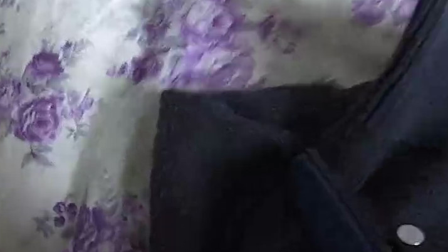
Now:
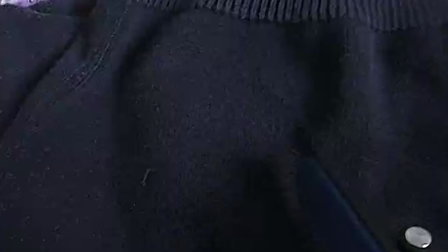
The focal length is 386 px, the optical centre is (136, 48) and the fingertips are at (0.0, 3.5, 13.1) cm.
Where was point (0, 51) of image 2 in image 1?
[185, 171]
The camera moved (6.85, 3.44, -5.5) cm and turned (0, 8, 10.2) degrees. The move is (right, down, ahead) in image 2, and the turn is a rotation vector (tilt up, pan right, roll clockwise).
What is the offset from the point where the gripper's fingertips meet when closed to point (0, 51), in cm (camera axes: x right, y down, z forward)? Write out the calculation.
Same point in image 1: (185, 171)
Lens distortion: small
With the camera's turn undone = (185, 171) rotated by (0, -8, -10.2) degrees = (152, 164)
Disparity in x = 152 − 0 = 152 px
Pixels from centre = 152 − 136 = 16 px
Depth = (focal length × move right − pixels from centre × move ahead) ÷ disparity = (386 × 6.85 − 16 × (-5.5)) ÷ 152 = (2644.1 − (-88)) ÷ 152 = 2732.1 ÷ 152 = 18.0 cm
Right of the camera ≈ -6.6 cm
Down from the camera ≈ 0.2 cm
From the fingertips = (right, down, depth) − fingertips = (-6.6, 0.2, 18.0) − (0.0, 3.5, 13.1) = (-6.6, -3.3, 4.9) cm
Between the fingers? no
